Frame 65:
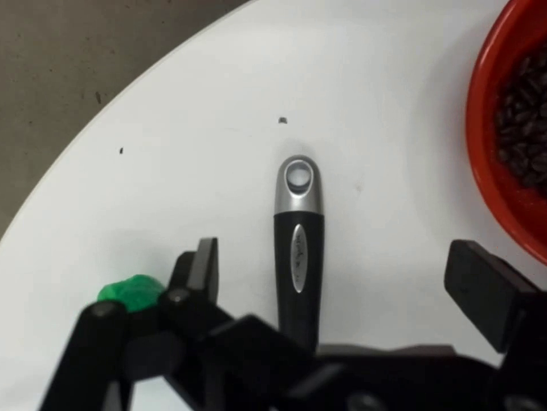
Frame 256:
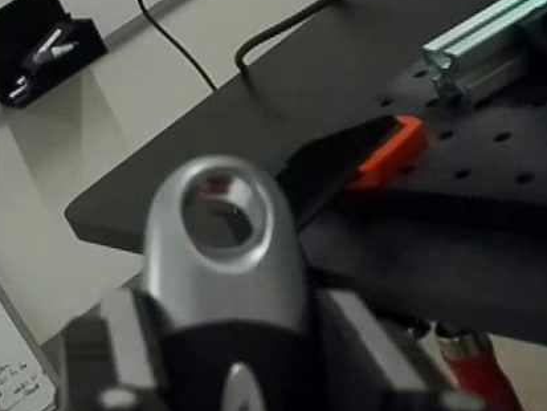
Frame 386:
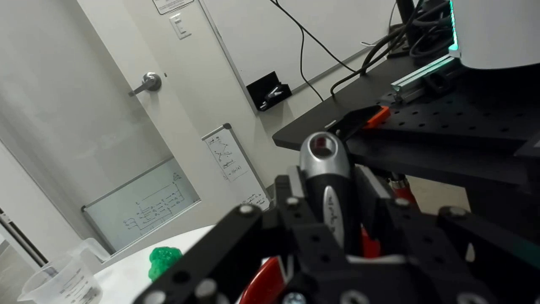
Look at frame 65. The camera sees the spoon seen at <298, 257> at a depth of 23.2 cm.
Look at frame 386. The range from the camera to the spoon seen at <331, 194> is 14.7 cm.
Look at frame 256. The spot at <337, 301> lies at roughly 17.0 cm from the camera.
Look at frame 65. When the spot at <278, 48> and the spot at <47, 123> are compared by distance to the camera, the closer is the spot at <278, 48>.
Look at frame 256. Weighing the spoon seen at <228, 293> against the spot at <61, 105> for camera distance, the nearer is the spoon seen at <228, 293>.
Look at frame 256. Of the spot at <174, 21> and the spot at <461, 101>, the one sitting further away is the spot at <174, 21>.
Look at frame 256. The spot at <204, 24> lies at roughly 190.7 cm from the camera.
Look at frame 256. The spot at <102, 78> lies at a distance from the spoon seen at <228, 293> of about 169.1 cm.
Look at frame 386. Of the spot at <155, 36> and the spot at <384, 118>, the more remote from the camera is the spot at <155, 36>.
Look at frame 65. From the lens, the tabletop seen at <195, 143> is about 25.4 cm away.
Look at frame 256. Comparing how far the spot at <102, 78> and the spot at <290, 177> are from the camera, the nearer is the spot at <290, 177>.
